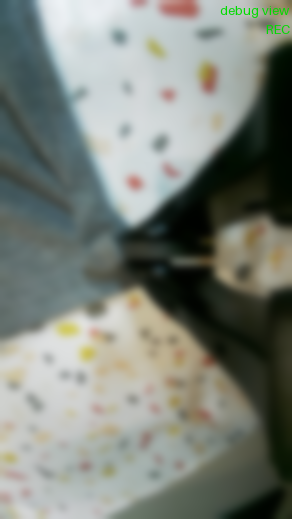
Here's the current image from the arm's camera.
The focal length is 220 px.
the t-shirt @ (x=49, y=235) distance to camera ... 116 mm
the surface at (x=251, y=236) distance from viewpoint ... 156 mm
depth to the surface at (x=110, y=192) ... 120 mm
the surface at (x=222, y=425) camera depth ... 217 mm
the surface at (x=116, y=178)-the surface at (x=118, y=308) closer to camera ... The surface at (x=116, y=178)
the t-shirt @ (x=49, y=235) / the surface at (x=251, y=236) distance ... 131 mm
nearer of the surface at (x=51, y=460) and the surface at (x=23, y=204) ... The surface at (x=23, y=204)
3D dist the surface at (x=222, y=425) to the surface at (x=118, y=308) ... 176 mm
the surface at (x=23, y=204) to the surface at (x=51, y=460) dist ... 212 mm
